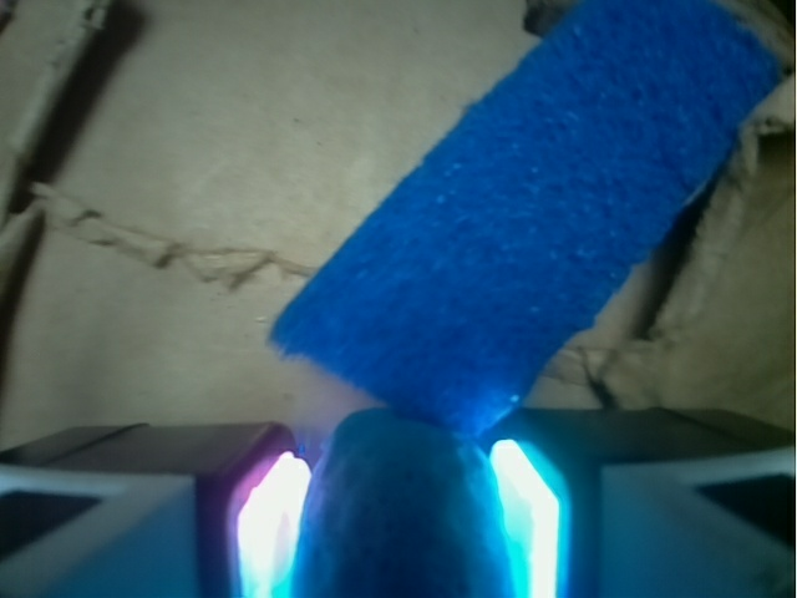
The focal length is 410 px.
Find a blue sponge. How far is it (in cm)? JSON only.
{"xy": [493, 254], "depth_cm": 4.7}
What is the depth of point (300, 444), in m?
0.07
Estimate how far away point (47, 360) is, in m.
0.07
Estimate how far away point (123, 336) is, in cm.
6.6
